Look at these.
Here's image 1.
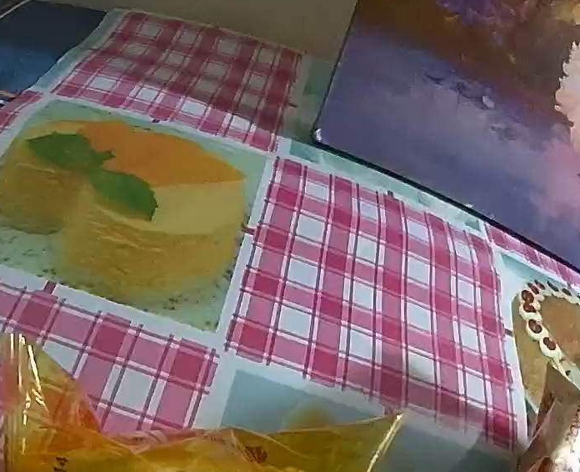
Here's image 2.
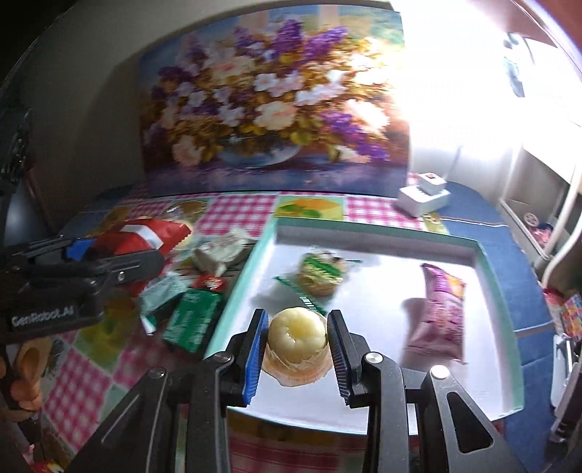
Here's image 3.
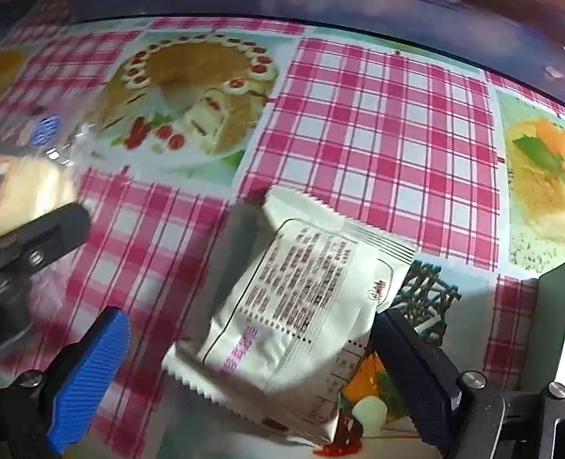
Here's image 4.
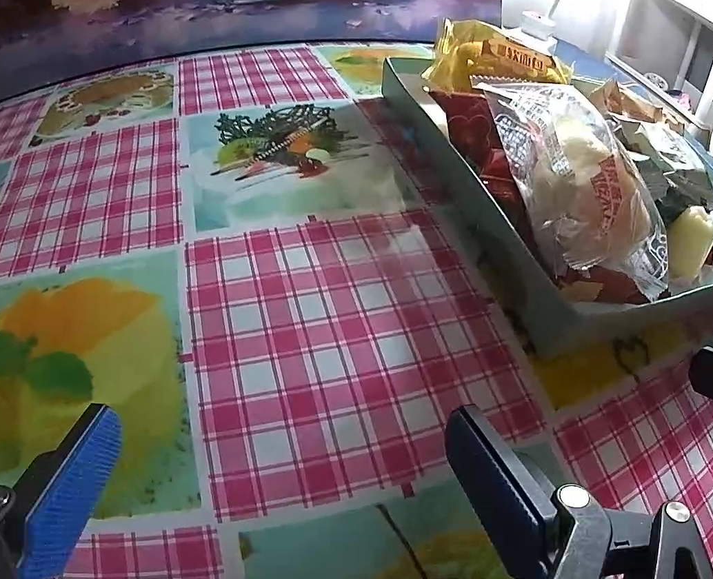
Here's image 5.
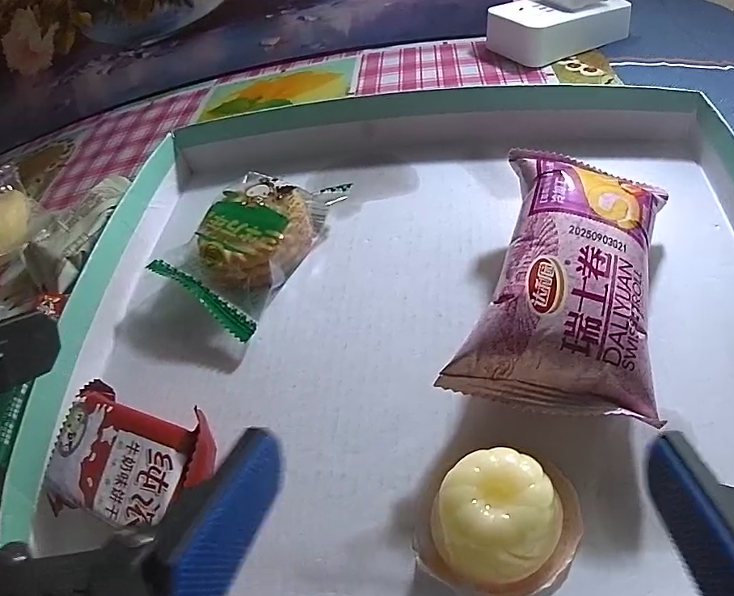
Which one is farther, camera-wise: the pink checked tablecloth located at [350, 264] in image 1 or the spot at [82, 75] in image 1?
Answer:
the spot at [82, 75] in image 1
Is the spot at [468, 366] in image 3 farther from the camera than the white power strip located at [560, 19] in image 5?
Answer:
no
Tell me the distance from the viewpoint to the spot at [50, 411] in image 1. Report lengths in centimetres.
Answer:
approx. 9.9 centimetres
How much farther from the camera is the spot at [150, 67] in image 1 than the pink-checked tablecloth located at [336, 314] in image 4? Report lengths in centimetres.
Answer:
11.8 centimetres
